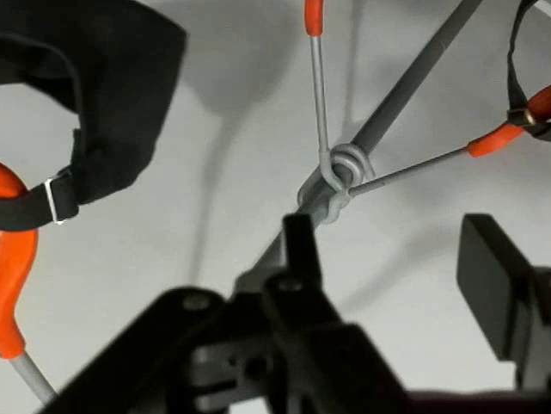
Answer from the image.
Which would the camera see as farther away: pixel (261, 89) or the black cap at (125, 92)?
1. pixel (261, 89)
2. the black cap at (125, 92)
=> 1
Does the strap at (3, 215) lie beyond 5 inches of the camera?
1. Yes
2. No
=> 1
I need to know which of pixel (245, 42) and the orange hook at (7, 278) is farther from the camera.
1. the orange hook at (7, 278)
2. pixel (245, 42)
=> 2
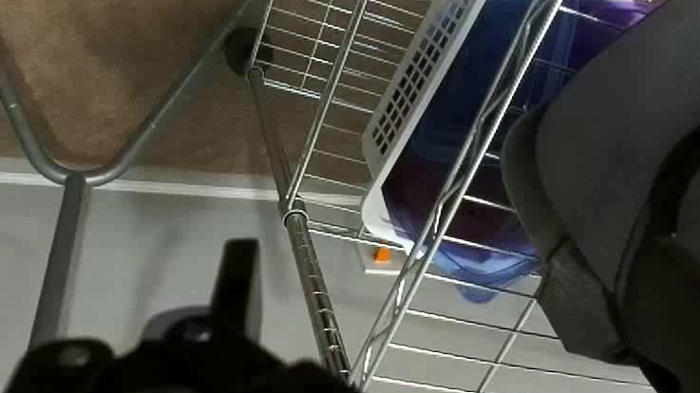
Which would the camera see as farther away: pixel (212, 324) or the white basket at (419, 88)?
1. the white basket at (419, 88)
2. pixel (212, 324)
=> 1
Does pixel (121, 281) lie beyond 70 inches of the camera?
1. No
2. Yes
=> 1
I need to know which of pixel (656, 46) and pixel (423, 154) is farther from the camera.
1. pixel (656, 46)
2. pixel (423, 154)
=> 2
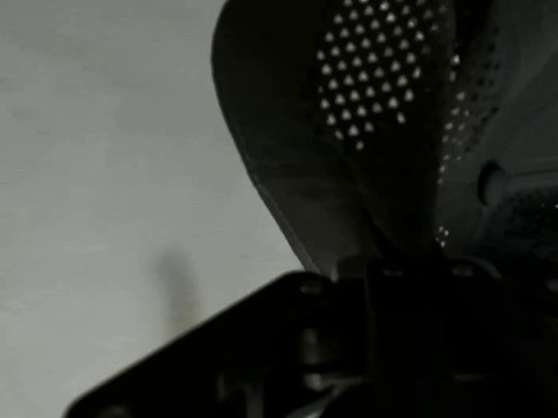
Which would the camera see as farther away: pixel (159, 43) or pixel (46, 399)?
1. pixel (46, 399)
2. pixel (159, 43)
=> 2
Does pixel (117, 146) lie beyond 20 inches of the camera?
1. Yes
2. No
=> 1
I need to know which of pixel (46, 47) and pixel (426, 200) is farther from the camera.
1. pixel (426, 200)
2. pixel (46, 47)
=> 2
